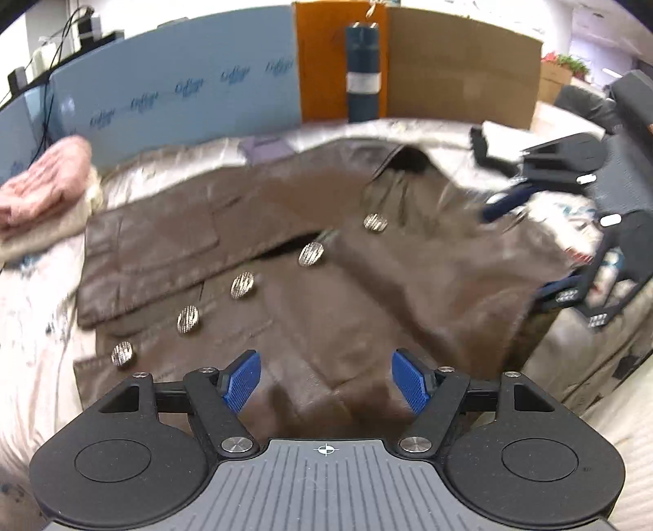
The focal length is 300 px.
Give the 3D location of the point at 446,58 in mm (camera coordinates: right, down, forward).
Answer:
(265, -503, 516)

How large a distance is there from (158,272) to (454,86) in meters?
0.71

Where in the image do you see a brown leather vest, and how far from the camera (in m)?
[327,294], 0.221 m

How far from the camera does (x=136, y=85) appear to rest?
0.37 meters

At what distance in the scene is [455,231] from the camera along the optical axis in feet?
0.91

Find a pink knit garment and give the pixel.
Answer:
[45,180]

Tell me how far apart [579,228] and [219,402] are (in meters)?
0.43

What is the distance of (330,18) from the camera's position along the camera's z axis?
0.44m

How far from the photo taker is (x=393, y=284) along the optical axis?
0.22m

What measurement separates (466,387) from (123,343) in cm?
23.5

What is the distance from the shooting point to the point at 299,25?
0.45 metres

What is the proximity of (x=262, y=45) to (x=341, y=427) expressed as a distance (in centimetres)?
58.6

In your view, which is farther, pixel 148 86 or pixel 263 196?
pixel 148 86

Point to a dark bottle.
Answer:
[363,74]

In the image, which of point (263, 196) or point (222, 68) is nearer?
point (263, 196)

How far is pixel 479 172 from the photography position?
1.306ft

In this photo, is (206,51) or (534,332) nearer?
(534,332)

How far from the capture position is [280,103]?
1.684 ft

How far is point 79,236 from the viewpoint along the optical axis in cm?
32.5

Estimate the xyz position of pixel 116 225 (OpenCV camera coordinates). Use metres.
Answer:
(-0.259, -0.067, 0.300)

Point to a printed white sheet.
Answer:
(37, 327)

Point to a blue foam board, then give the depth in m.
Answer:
[184, 94], 0.422 m
